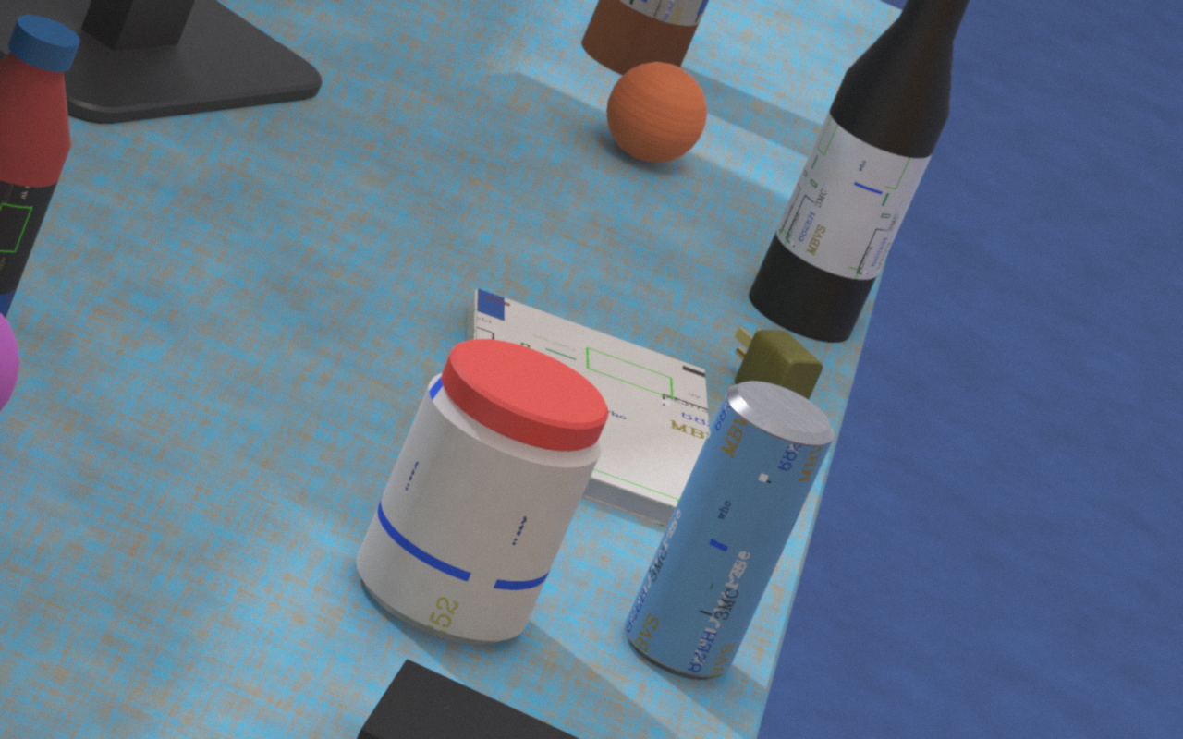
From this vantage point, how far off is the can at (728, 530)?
2.52 m
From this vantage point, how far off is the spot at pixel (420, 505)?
2.47 m
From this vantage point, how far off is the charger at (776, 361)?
2.87 m
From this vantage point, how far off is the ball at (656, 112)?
3.11 m
